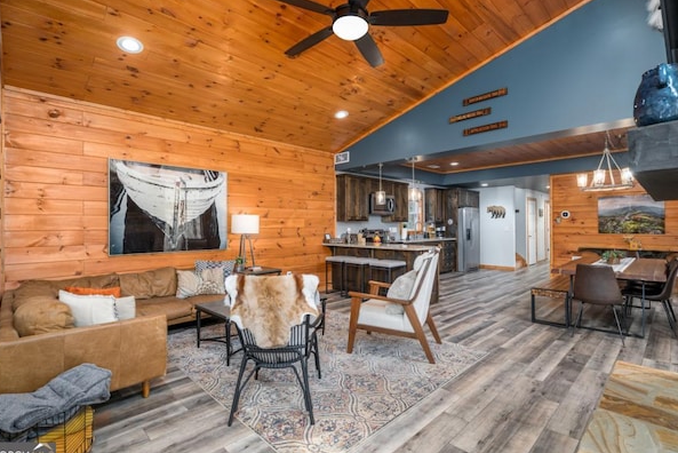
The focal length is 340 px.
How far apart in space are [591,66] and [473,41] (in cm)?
123

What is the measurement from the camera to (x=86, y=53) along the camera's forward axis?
3.19m

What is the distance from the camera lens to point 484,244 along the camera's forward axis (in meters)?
9.80

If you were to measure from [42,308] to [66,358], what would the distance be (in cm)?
38

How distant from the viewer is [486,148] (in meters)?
4.43

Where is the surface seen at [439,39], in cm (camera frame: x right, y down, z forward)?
(112, -207, 374)

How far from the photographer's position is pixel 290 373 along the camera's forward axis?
3001 mm

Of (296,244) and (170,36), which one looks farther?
(296,244)

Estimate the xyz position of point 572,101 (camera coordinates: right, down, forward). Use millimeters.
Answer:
(2496, -1339, 3584)

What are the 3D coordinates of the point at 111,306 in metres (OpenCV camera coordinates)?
(-1.68, 0.59, 2.60)

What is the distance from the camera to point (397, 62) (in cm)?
401

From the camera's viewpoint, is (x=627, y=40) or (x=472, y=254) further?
(x=472, y=254)

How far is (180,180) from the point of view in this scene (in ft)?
14.9

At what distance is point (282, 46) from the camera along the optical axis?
3528mm

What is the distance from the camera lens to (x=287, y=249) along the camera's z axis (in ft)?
18.9

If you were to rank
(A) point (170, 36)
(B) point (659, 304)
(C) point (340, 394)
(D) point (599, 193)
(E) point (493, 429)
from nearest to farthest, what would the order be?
1. (E) point (493, 429)
2. (C) point (340, 394)
3. (A) point (170, 36)
4. (B) point (659, 304)
5. (D) point (599, 193)

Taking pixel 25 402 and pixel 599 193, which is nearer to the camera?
pixel 25 402

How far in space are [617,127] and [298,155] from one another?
4328 mm

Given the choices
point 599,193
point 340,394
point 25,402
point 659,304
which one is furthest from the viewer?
point 599,193

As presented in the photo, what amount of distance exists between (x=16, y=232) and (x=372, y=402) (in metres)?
3.76

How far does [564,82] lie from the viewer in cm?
364

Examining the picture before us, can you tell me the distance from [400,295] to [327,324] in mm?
1471

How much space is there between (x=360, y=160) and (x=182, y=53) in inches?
125
